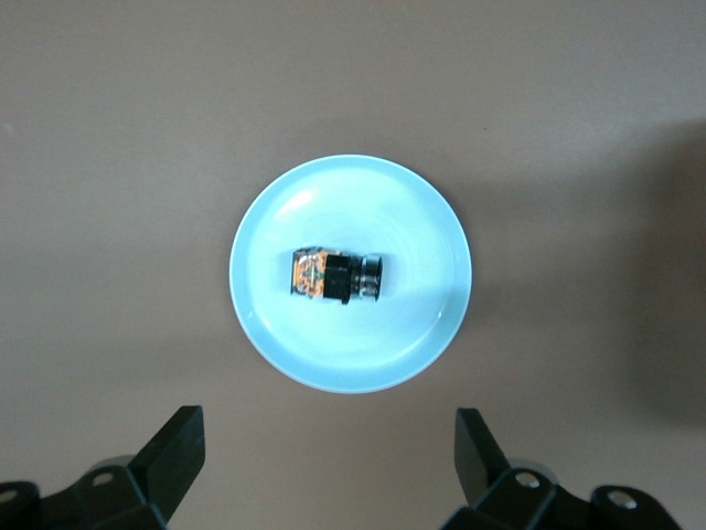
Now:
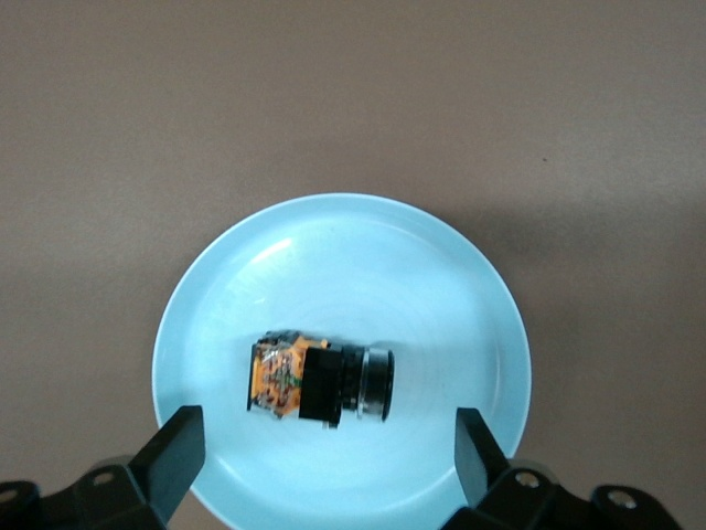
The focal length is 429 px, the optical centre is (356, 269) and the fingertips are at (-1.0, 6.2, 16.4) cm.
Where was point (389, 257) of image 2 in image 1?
[381, 198]
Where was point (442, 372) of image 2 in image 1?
[416, 273]
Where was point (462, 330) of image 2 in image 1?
[429, 246]
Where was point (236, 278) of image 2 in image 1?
[280, 213]
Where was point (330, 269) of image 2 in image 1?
[341, 206]
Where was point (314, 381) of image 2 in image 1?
[332, 275]
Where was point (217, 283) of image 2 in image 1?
[268, 216]
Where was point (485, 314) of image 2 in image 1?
[444, 236]
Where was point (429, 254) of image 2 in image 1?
[407, 195]
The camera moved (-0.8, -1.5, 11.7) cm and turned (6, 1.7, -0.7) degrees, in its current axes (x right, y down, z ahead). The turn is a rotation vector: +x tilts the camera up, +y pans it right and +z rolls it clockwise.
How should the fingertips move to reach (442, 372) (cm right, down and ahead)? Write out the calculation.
Same point in image 1: (416, 273)
Lens distortion: small
Without the rotation = (416, 273) rotated by (-6, -1.7, 0.7) degrees = (403, 319)
Shift in y = 319 - 372 = -53 px
Pixels from centre = 319 - 269 = 50 px
Depth = (focal length · move down - pixels from centre · move ahead) / shift = (429 · (-1.5) - 50 · 11.7) / (-53) = (-643.5 - 585) / (-53) = -1228.5 / (-53) = 23.2 cm
Right of the camera = (x - centre x) · depth / focal length = (442 - 356) · 23.2 / 429 = 4.7 cm
Down from the camera = (y - centre y) · depth / focal length = (372 - 269) · 23.2 / 429 = 5.6 cm
From the fingertips = (right, down, depth) - fingertips = (4.7, 5.6, 23.2) - (-1.0, 6.2, 16.4) = (5.7, -0.6, 6.8) cm
Between the fingers? no
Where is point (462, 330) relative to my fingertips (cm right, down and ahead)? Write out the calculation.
Same point in image 1: (429, 246)
Lens distortion: small
Without the rotation = (429, 246) rotated by (-6, -1.7, 0.7) degrees = (416, 292)
Shift in x = 416 - 462 = -46 px
Pixels from centre = 416 - 356 = 60 px
Depth = (focal length · move right - pixels from centre · move ahead) / shift = (429 · (-0.8) - 60 · 11.7) / (-46) = (-343.2 - 702) / (-46) = -1045.2 / (-46) = 22.7 cm
Right of the camera = (x - centre x) · depth / focal length = (462 - 356) · 22.7 / 429 = 5.6 cm
Down from the camera = (y - centre y) · depth / focal length = (330 - 269) · 22.7 / 429 = 3.2 cm
From the fingertips = (right, down, depth) - fingertips = (5.6, 3.2, 22.7) - (-1.0, 6.2, 16.4) = (6.6, -3.0, 6.3) cm
Between the fingers? no
